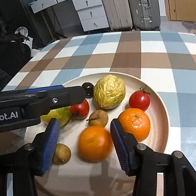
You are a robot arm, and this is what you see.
Which is the more faraway one, the blurred orange at (94,142) or the small tomato at (139,100)? Answer: the small tomato
How far away does the wrinkled yellow fruit at (109,91) sit from the point where this was shot, in millimetres? Answer: 166 mm
The wrinkled yellow fruit at (109,91) width, in millimetres? Answer: 49 mm
